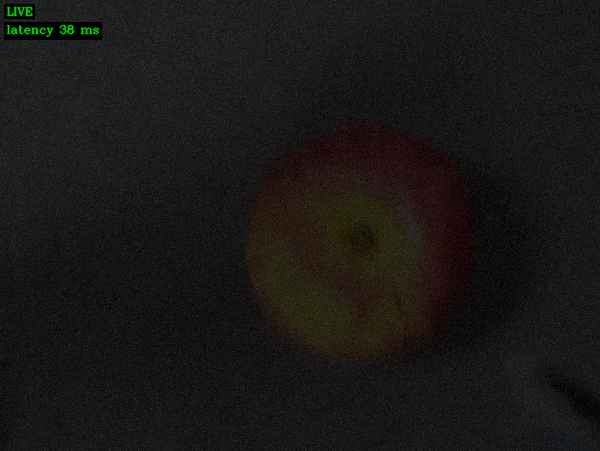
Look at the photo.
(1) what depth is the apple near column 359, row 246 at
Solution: The depth of the apple near column 359, row 246 is 28.8 cm.
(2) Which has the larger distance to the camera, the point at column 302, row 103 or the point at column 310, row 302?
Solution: Between the point at column 302, row 103 and the point at column 310, row 302, the object deeper in the scene is the point at column 302, row 103.
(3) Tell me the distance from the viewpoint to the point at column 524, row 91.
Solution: Looking through the camera, the point at column 524, row 91 is about 35.4 cm away.
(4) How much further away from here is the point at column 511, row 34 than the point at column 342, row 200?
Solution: From the viewpoint, the point at column 511, row 34 is farther than the point at column 342, row 200 by approximately 7.3 cm.
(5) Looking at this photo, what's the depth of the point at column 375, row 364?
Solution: In camera coordinates, the point at column 375, row 364 has a depth of 33.5 cm.
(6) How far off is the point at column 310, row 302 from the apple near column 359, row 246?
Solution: A string stretched from the apple near column 359, row 246 to the point at column 310, row 302 would measure 2.2 cm.
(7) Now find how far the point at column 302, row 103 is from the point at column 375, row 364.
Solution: The real-world distance between the point at column 375, row 364 and the point at column 302, row 103 is approximately 10.4 cm.
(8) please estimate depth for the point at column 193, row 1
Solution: The distance from the camera to the point at column 193, row 1 is 39.0 cm.
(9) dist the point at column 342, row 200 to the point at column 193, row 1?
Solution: Measured point to point, the point at column 342, row 200 and the point at column 193, row 1 are 14.4 cm apart.
